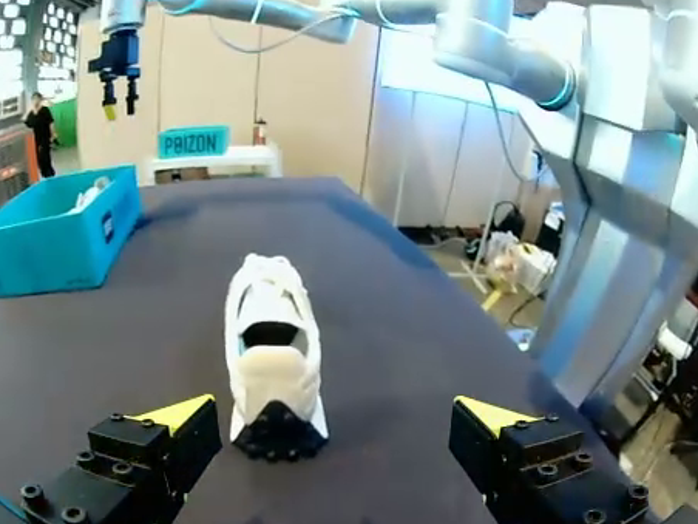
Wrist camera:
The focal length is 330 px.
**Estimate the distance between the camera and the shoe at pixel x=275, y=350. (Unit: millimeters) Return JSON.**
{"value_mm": 226}

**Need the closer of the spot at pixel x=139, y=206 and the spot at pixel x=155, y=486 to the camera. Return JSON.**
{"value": "spot at pixel x=155, y=486"}

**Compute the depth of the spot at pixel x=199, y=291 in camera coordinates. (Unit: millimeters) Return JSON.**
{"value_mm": 477}

